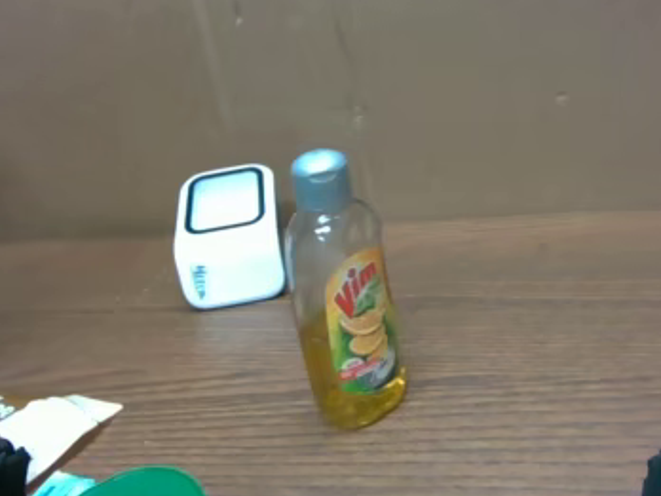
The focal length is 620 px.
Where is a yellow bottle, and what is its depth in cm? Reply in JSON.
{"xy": [333, 238], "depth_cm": 33.1}
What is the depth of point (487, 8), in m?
0.533
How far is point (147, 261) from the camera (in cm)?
65.9
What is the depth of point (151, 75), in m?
0.641
